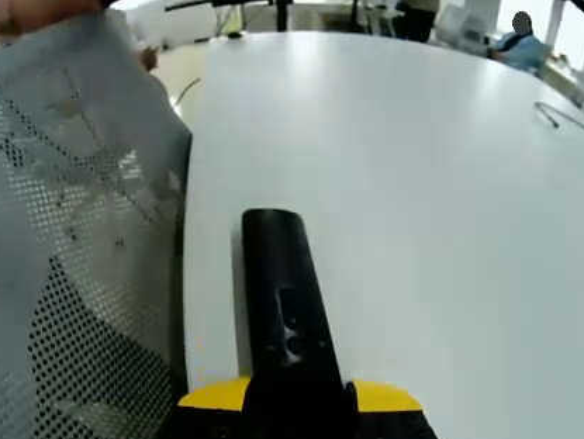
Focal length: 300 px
1. Which has more distance from the camera: the point at (x=223, y=121) or the point at (x=178, y=152)?
the point at (x=223, y=121)
2. For this photo, is the point at (x=272, y=111) or the point at (x=201, y=259) closer to the camera?
the point at (x=201, y=259)
3. At what distance from the camera does the point at (x=380, y=282) appear? A rough figure will do.
about 156 mm
4. Estimate the distance that separates the point at (x=269, y=59) and the point at (x=500, y=118). A rough figure will do.
about 372 mm
